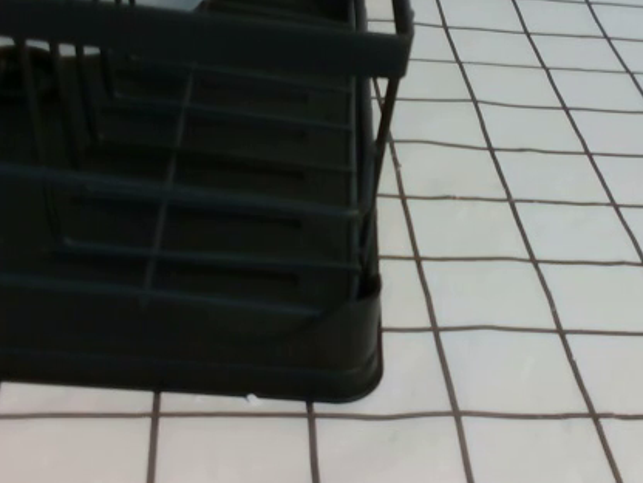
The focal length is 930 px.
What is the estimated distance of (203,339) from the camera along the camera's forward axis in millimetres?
320

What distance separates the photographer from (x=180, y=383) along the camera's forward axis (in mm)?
323

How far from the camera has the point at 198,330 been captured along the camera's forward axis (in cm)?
32.0

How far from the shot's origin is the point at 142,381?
322mm

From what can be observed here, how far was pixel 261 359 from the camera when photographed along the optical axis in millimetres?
322

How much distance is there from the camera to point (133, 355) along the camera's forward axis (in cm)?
32.0

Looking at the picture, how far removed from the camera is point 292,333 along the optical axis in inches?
12.71

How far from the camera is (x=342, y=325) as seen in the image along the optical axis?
1.062ft
